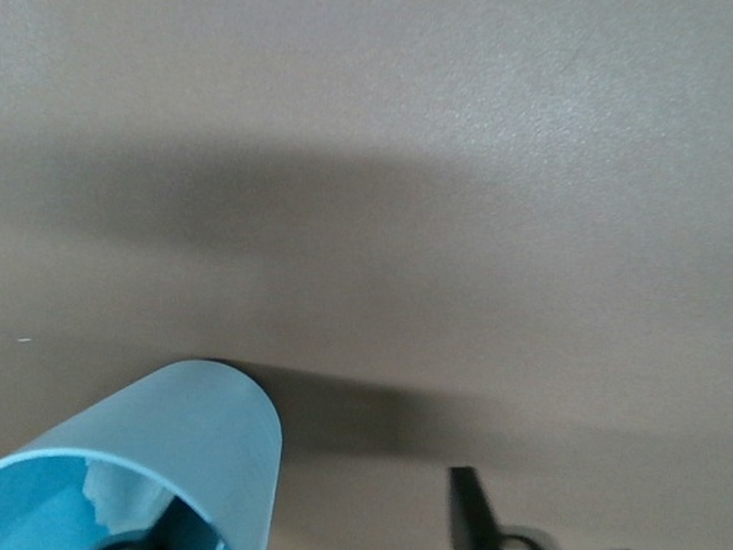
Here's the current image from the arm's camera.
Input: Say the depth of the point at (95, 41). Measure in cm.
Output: about 17.6 cm
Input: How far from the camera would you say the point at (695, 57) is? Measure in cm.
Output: about 16.5 cm
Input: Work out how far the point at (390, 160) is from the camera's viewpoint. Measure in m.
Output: about 0.178 m
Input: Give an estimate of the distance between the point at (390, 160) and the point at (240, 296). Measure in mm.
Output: about 68 mm
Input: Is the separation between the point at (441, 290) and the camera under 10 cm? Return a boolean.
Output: false
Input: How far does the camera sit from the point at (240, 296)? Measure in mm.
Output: about 192 mm
